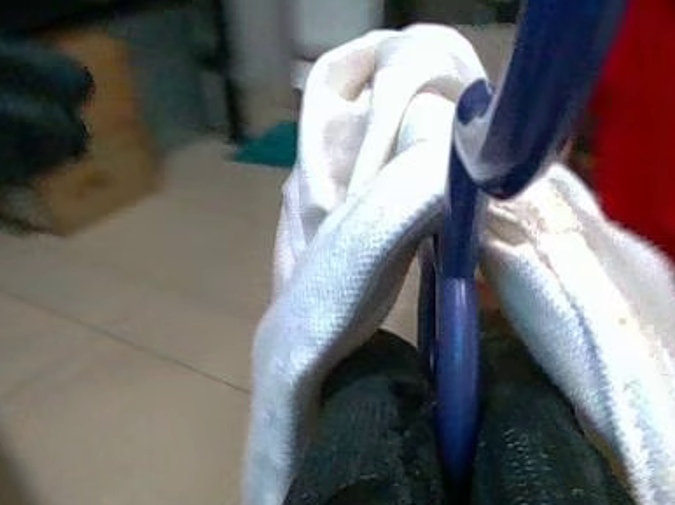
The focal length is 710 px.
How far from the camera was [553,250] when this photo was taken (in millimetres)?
82

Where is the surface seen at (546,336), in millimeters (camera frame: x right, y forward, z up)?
(23, 77, -9)

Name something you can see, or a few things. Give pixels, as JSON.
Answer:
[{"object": "blue hanger", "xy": [528, 56]}]

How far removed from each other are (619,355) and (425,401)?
0.070 feet

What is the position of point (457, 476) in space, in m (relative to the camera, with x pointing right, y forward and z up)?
(0.012, 0.068, -0.022)

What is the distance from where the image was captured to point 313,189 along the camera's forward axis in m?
0.130

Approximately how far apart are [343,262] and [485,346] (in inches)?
0.76

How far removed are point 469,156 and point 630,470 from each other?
0.036 metres

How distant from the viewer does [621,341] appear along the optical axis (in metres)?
0.073

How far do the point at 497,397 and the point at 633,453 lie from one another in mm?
15

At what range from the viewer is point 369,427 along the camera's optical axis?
6.6 cm

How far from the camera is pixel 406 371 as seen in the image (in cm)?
7.5

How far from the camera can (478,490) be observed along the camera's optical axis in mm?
62

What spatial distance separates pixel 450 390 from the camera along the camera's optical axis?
0.232 feet

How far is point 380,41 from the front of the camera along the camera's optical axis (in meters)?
0.151
